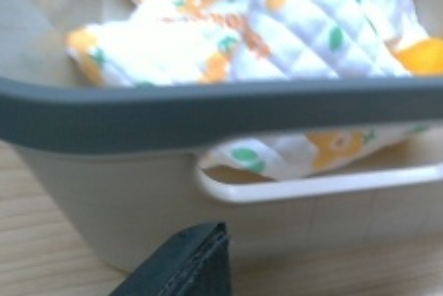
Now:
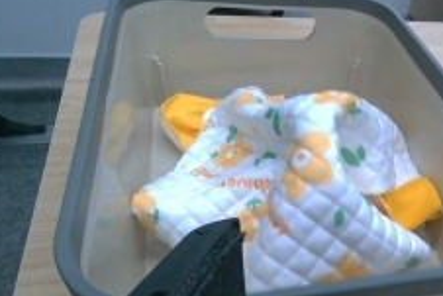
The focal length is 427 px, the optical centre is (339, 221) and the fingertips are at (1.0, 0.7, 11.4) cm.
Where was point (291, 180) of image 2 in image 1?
out of view
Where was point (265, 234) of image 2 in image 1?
[239, 60]
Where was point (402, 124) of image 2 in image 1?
out of view
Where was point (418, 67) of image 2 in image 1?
out of view
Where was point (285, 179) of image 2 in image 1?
out of view
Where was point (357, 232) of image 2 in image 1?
[360, 62]
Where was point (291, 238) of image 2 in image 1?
[272, 63]
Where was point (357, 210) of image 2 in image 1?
[359, 33]
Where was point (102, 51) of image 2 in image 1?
out of view
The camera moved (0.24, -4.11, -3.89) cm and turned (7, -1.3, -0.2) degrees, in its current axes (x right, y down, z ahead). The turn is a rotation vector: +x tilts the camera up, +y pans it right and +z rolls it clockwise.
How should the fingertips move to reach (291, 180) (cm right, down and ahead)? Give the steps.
Match in image 1: out of view, so can't triangulate
Estimated depth ≈ 18.4 cm
Right of the camera = (x - centre x) · depth / focal length = (291 - 339) · 18.4 / 427 = -2.1 cm
Down from the camera = (y - centre y) · depth / focal length = (180 - 221) · 18.4 / 427 = -1.8 cm
Offset = (right, down, depth) - fingertips = (-2.1, -1.8, 18.4) - (1.0, 0.7, 11.4) = (-3.1, -2.5, 7.0) cm
Between the fingers? no
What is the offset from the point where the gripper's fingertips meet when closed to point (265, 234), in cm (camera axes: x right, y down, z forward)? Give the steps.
Match in image 1: (239, 60)
Lens distortion: small
With the camera's turn undone = (239, 60) rotated by (-7, 1.3, 0.2) degrees = (253, 118)
Shift in y = 118 - 234 = -116 px
Pixels from centre = 118 - 221 = -103 px
Depth = (focal length · move down - pixels from centre · move ahead) / shift = (427 · (-4.11) - (-103) · (-3.89)) / (-116) = (-1754.97 - 400.67) / (-116) = -2155.64 / (-116) = 18.6 cm
Right of the camera = (x - centre x) · depth / focal length = (265 - 339) · 18.6 / 427 = -3.2 cm
Down from the camera = (y - centre y) · depth / focal length = (234 - 221) · 18.6 / 427 = 0.6 cm
Offset = (right, down, depth) - fingertips = (-3.2, 0.6, 18.6) - (1.0, 0.7, 11.4) = (-4.2, -0.1, 7.2) cm
Between the fingers? no
